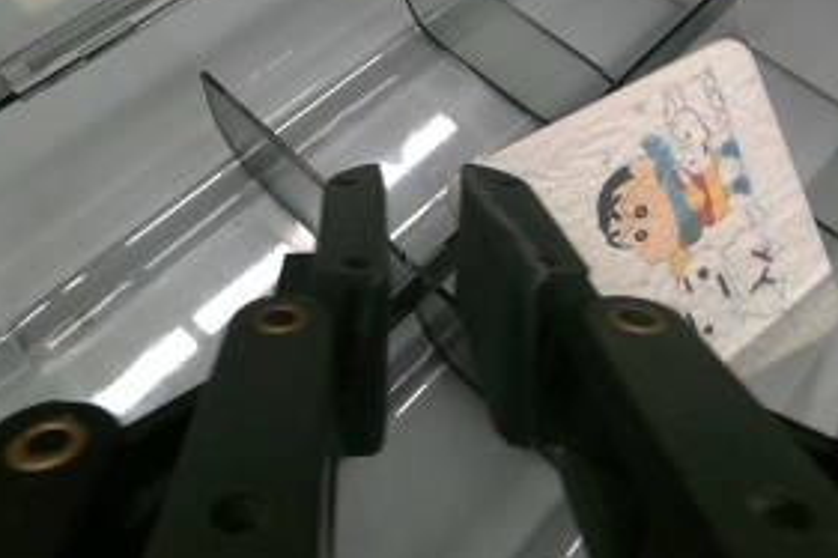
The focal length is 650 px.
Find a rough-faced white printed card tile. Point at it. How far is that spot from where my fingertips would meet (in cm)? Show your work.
Where the fingertips would meet: pixel (434, 229), depth ≈ 11.2 cm
Rough-faced white printed card tile: pixel (657, 174), depth ≈ 10.1 cm
Forward = object depth - fingertip depth = 10.1 - 11.2 = -1.1 cm
Right of the fingertips ≈ 3.4 cm
Down from the fingertips ≈ -0.9 cm
Straight-line distance = √(forward² + right² + down²) = √((-1.1)² + 3.4² + (-0.9)²) = 3.7 cm
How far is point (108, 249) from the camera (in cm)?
13.8
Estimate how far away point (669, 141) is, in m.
0.10
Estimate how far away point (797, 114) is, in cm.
16.0
